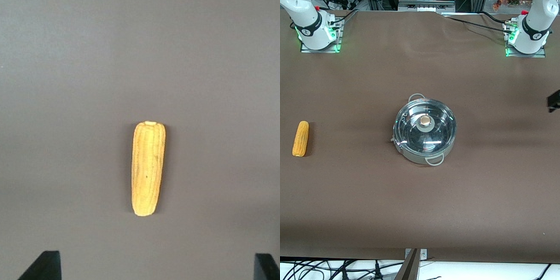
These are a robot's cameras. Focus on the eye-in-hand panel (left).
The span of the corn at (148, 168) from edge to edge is 4.9 cm.
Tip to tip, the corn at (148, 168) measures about 15.7 cm.
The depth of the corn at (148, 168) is 52.2 cm.
